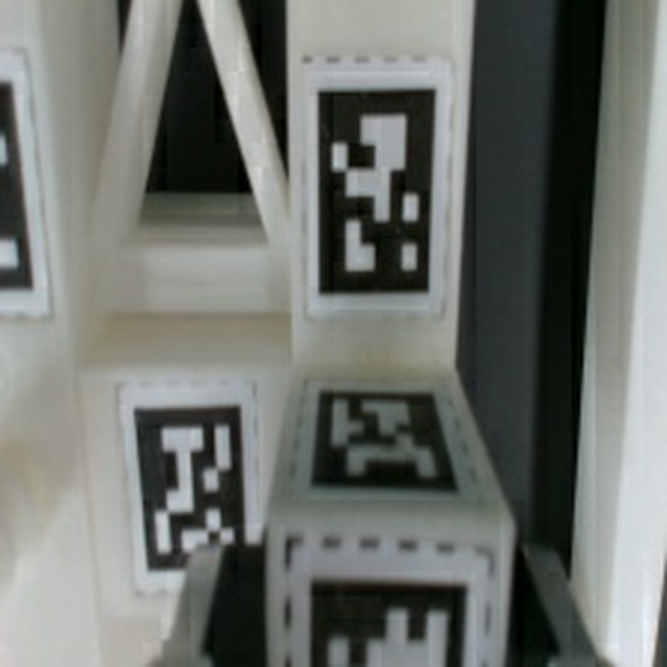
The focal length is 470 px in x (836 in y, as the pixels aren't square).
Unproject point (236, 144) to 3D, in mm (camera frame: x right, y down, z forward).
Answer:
(-38, -39, 176)

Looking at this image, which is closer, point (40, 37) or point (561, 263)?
point (40, 37)

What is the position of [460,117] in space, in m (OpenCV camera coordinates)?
(0.022, -0.021, 0.084)

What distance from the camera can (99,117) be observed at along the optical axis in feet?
0.33

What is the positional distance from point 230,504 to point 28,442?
0.04 m

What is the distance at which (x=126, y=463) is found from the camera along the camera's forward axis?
9.9 centimetres

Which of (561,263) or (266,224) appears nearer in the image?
(266,224)

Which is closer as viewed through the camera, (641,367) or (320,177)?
(320,177)

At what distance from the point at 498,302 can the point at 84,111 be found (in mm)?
150

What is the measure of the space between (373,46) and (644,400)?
13.7cm

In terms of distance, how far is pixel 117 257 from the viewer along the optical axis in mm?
100

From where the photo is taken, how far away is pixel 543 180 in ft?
0.59

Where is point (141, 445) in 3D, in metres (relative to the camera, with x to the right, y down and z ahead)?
(-0.041, 0.014, 0.098)

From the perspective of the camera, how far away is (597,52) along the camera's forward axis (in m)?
0.17

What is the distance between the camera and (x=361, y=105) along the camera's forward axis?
8.4 cm

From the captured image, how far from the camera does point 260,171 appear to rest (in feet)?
0.31

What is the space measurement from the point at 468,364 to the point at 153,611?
0.446 feet

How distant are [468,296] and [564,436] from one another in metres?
0.06

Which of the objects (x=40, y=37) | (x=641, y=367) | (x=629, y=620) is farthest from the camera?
(x=629, y=620)

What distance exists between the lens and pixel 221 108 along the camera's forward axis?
0.17m

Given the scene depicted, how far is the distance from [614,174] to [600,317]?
0.03 meters

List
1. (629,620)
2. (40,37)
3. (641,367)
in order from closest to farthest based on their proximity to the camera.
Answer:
(40,37) → (641,367) → (629,620)

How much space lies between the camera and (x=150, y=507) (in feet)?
0.33
